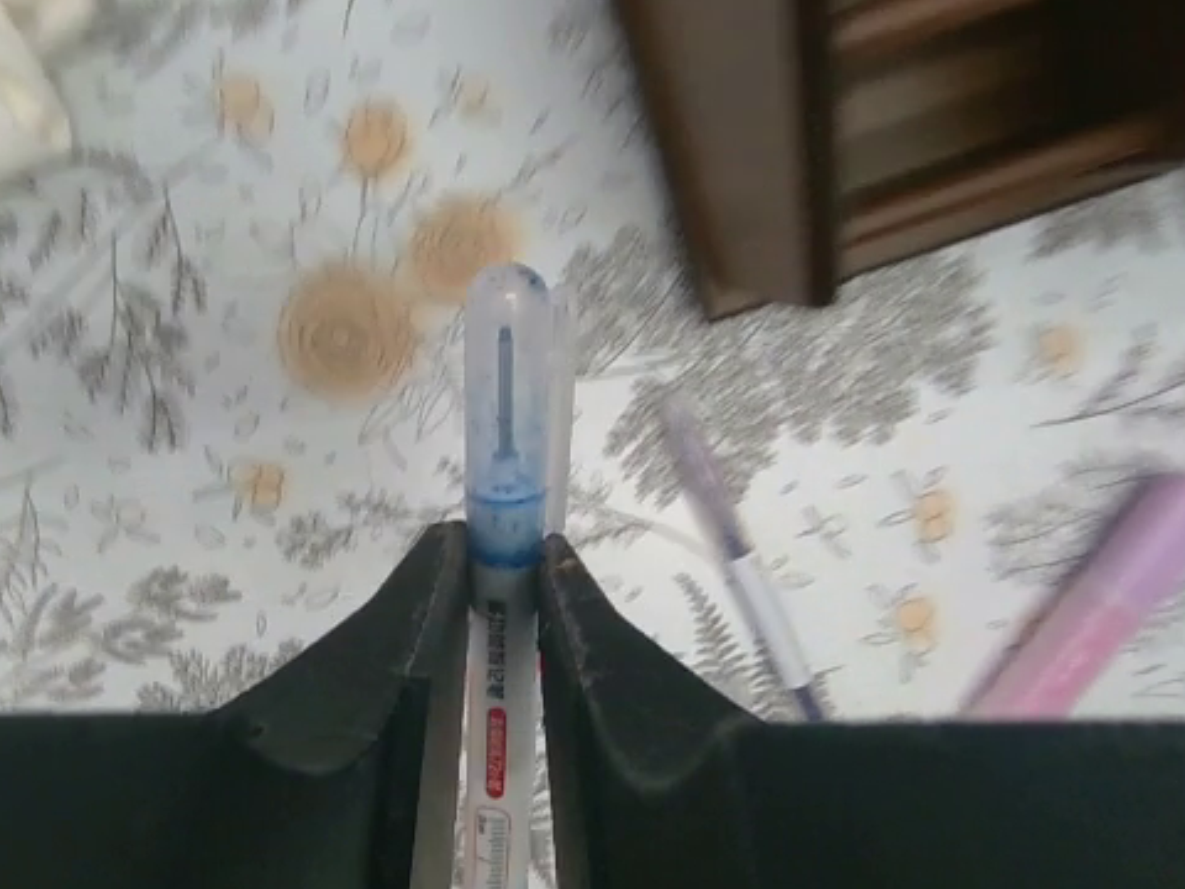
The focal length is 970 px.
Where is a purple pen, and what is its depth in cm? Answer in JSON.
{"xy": [1176, 517], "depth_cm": 28.0}
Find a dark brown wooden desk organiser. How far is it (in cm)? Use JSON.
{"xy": [897, 114], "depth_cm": 25.3}
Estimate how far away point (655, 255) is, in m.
0.272
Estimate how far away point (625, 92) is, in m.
0.261
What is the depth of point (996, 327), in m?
0.282
